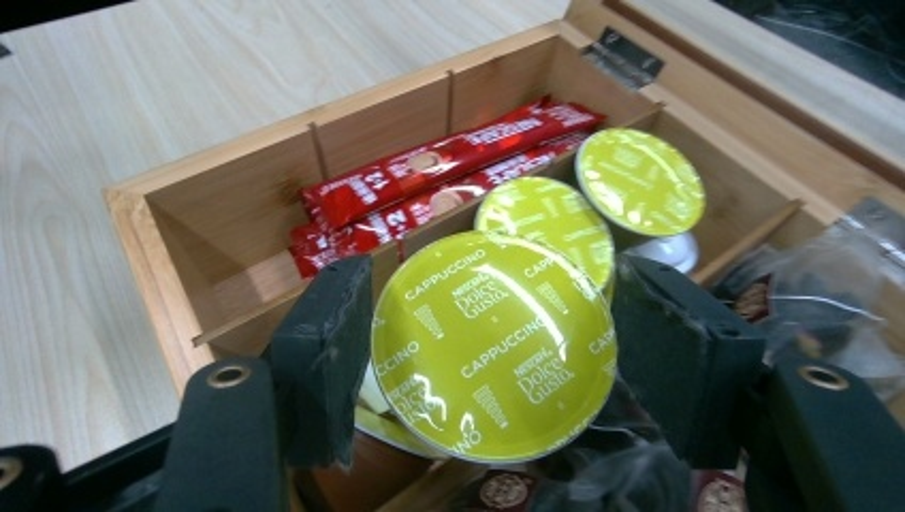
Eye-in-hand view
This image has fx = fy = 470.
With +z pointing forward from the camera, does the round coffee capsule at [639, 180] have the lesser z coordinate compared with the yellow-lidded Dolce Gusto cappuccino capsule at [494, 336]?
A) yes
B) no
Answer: B
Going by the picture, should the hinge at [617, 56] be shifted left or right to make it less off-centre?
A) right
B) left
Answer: B
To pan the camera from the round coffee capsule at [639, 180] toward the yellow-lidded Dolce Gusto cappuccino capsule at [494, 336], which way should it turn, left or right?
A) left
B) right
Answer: A
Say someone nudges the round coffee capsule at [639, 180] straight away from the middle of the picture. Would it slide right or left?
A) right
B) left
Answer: A
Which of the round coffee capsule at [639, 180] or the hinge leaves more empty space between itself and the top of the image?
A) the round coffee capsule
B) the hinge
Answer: A
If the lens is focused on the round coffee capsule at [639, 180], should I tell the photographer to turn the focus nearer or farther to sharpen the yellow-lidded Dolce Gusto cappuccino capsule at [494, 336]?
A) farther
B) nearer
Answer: B
